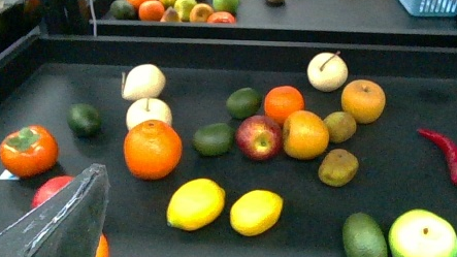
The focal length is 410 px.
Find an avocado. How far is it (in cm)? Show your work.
Position in the image: (364, 242)
Opposite edges: (345, 251), (384, 238)
Size in the image = √((384 − 345)² + (251 − 238)²) = 41 px
Real size ≈ 5.6 cm
Depth = focal length × real size ÷ size in the image = 410 × 5.6 ÷ 41 = 56.0 cm
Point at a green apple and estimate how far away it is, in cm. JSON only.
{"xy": [423, 242], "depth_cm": 53.4}
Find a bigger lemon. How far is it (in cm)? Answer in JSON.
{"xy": [197, 203], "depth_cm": 60.0}
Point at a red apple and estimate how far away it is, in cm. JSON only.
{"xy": [258, 136], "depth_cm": 72.9}
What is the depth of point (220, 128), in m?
0.77
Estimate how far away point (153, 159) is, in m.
0.67
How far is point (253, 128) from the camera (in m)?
0.74
